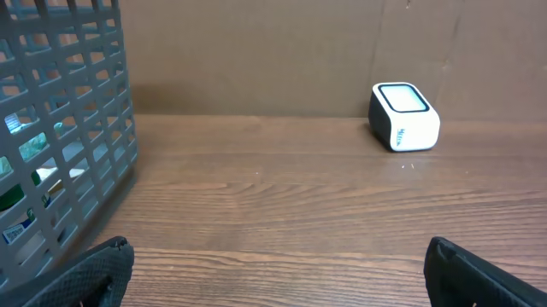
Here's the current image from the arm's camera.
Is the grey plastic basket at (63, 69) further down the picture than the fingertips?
no
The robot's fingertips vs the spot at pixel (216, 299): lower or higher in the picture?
higher
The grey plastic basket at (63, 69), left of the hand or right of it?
left
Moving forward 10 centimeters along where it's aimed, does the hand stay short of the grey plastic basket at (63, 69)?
yes
